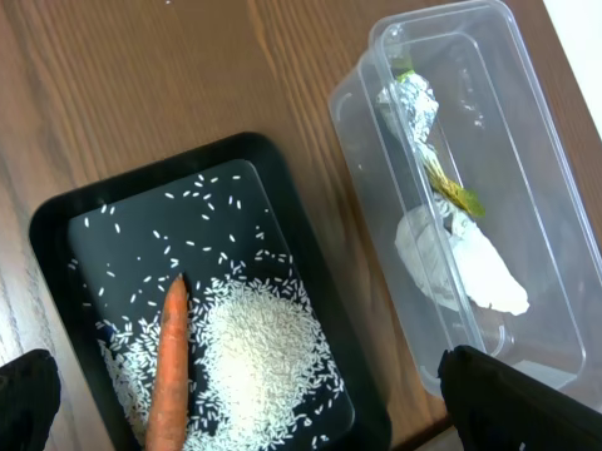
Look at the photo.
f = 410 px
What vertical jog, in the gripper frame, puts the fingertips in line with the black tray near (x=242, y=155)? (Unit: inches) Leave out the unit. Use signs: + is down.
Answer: +0.9
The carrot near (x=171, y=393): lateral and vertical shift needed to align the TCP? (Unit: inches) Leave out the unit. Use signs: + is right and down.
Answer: [-2.1, +6.3]
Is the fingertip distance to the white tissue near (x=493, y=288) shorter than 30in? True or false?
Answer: True.
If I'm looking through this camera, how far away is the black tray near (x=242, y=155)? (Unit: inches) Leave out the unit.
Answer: 13.2
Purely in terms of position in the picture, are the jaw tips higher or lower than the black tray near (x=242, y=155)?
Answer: Lower.
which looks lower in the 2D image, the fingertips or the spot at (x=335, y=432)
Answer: The spot at (x=335, y=432).
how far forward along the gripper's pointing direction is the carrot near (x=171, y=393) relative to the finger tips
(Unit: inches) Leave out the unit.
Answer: 5.3
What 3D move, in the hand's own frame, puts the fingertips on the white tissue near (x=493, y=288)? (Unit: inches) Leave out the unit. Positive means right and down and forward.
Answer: [+8.3, +5.0, +8.5]
